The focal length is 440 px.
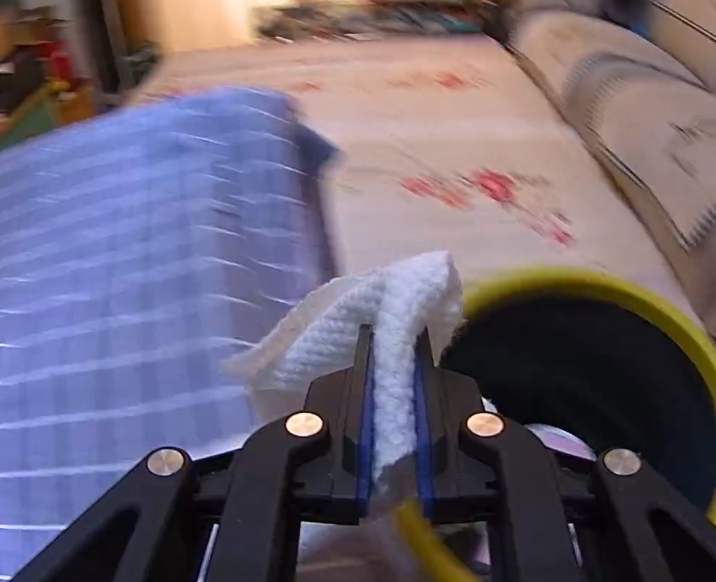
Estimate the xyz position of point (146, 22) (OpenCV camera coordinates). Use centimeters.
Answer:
(-136.8, -160.4, 215.7)

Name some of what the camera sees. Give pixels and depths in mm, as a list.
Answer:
- white paper towel [387, 329]: 113 mm
- trash bin [682, 329]: 242 mm

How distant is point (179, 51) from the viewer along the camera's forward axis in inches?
89.95

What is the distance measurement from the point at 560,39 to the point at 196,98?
1.477 m

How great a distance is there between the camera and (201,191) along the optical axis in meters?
0.281

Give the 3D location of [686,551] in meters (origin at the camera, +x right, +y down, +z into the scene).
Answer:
(0.049, 0.044, 0.046)

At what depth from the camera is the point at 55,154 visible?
302 millimetres

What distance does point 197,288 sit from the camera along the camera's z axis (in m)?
0.228

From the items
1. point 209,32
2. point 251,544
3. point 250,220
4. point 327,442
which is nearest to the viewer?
point 251,544

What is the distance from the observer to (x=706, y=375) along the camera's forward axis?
0.735 ft

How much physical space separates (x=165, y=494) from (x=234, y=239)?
215 mm

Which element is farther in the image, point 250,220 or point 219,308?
point 250,220

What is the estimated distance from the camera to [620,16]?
4.532 ft

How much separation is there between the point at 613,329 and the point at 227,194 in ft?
0.941

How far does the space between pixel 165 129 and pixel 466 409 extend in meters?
0.326

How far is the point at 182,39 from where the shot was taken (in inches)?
89.98

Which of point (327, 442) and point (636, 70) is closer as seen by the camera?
point (327, 442)

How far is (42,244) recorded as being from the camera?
25.7cm
